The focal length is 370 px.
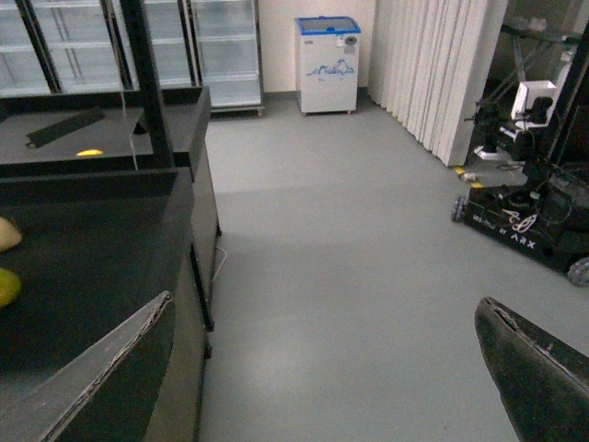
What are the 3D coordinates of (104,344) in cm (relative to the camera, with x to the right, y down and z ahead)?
(-4.0, 2.5, 7.7)

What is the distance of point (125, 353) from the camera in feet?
0.246

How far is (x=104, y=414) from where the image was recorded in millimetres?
70

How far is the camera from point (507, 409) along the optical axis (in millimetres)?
87

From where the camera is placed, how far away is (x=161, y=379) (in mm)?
91

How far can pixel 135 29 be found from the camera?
82.8cm

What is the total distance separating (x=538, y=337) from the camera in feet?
0.263

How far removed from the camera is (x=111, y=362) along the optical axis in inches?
2.82

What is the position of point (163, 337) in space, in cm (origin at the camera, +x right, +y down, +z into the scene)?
(-3.3, 2.8, 9.1)

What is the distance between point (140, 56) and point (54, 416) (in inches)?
37.52

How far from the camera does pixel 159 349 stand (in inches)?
3.51

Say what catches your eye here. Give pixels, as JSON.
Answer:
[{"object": "white freezer", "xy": [329, 63]}]
